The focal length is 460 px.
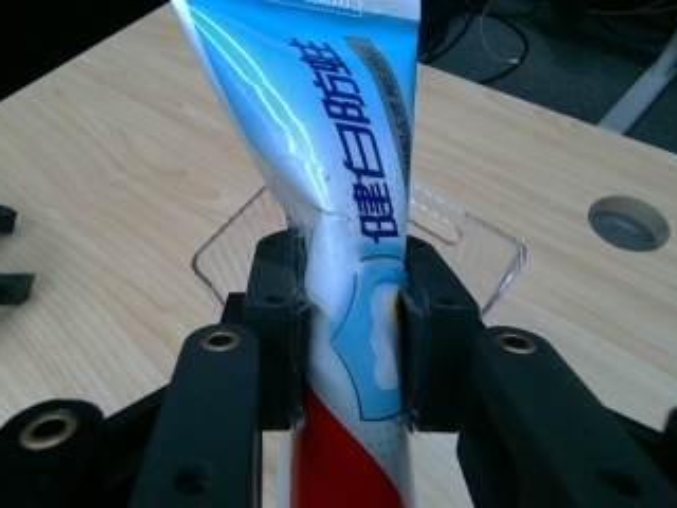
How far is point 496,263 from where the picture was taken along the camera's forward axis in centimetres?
19.7

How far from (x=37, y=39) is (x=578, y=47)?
5.140 feet

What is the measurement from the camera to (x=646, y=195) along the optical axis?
0.346 meters

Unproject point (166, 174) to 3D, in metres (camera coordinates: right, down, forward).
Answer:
(-0.146, -0.067, 0.380)

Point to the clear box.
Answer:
(491, 255)

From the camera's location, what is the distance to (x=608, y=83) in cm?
144.0

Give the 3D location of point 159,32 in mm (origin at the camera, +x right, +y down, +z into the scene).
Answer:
(-206, -255, 512)

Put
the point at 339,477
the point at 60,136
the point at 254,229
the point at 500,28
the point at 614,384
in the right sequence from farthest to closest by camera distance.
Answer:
the point at 500,28 > the point at 60,136 > the point at 614,384 > the point at 254,229 > the point at 339,477

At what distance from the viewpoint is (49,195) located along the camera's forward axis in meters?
0.373

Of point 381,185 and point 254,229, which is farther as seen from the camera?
point 254,229

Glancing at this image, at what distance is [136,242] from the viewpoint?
0.338 meters

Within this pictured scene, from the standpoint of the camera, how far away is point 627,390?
265mm

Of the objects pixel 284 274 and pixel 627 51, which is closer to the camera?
pixel 284 274

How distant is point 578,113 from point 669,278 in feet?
4.069

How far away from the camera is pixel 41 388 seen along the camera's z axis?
27.5cm

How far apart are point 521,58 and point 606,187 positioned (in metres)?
1.379

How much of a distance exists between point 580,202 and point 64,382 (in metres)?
0.373

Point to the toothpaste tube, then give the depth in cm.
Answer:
(354, 212), 8.5 cm

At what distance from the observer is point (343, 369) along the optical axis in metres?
0.082
